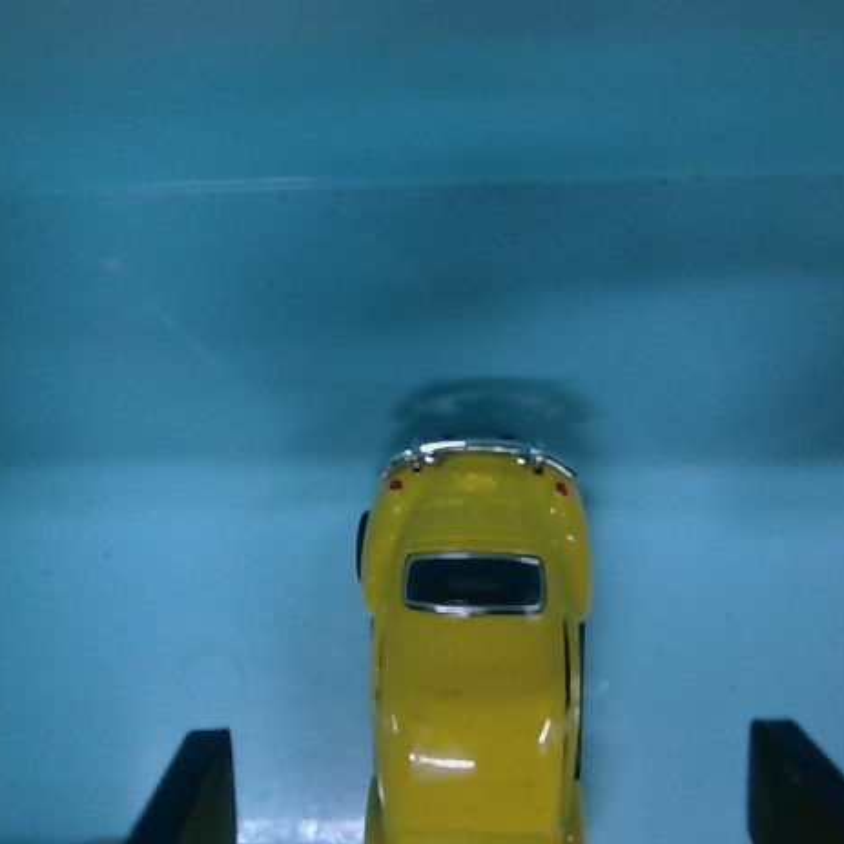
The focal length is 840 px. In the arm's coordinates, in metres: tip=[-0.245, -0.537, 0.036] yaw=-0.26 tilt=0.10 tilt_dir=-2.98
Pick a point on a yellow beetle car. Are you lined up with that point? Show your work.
Yellow beetle car: pixel (478, 693)
Where the gripper would land: (487, 746)
Gap right in the image ≈ -0.002 m
Gap up in the image ≈ 0.010 m
Image right, in the arm's axes = (cos(yaw), sin(yaw)) = (cos(-0.26), sin(-0.26)) = (0.966, -0.257)
Image up, in the arm's axes = (-sin(yaw), cos(yaw)) = (0.257, 0.966)
Move = gap right × image right + gap up × image up = -0.002 × (0.966, -0.257) + 0.010 × (0.257, 0.966) = (0.001, 0.010) m
Goal = tip + move = (-0.245, -0.537) + (0.001, 0.010) = (-0.244, -0.527) m
Distance to move = √(0.001² + 0.010²) = 0.010 m
Lined up (within 0.02 m)? 0.010 < 0.02, so yes
